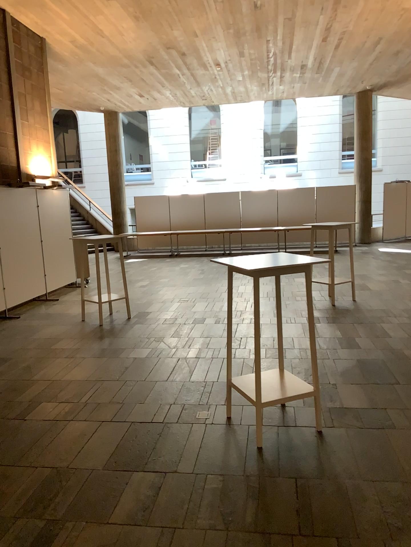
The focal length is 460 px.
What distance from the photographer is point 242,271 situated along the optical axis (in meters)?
2.93

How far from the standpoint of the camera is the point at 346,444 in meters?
2.90

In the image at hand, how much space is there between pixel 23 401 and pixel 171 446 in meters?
1.46

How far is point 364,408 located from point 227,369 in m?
1.07

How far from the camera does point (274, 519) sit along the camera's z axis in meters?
2.26

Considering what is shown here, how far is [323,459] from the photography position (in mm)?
2750

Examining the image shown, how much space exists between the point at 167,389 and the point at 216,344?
1179mm

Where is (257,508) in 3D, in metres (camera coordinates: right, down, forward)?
(0.27, 1.24, 2.34)

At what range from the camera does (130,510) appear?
237 centimetres

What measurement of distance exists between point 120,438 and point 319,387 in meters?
1.66

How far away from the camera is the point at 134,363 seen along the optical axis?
4.54 meters

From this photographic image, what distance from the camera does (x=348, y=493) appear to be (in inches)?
95.6

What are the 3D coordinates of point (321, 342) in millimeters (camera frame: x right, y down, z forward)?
(1259, 805, 4926)

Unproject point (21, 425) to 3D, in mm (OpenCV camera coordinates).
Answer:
(-1337, 1153, 3328)

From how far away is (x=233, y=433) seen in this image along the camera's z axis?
312 centimetres

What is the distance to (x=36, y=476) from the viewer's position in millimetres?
2697
